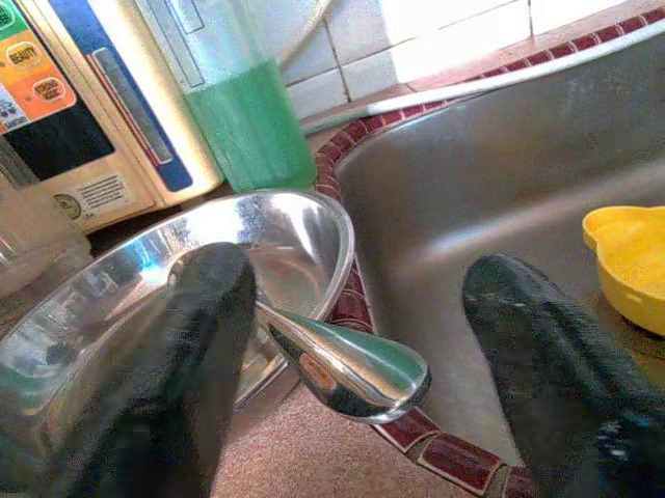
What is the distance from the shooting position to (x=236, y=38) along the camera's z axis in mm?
231

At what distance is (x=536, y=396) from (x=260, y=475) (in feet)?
0.28

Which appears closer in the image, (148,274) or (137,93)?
(148,274)

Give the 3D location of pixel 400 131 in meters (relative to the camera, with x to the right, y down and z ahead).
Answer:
(0.055, -0.102, 0.358)

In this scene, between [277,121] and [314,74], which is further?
[314,74]

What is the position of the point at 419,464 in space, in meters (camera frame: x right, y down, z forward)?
(0.022, 0.056, 0.109)

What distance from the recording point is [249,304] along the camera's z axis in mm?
94

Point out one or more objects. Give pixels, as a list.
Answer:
- spoon (344,364)

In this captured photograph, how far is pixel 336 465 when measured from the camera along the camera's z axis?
116 millimetres

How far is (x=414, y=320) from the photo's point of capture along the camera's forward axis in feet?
1.15

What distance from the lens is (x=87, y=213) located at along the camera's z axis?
278 millimetres

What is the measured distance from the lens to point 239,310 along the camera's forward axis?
8.6cm

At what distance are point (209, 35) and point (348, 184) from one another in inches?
5.87

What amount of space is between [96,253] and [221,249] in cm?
22.6

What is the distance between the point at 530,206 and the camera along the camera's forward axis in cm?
39.8

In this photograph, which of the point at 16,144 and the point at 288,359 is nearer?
the point at 288,359

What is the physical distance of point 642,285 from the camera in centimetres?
26.3

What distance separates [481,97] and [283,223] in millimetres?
239
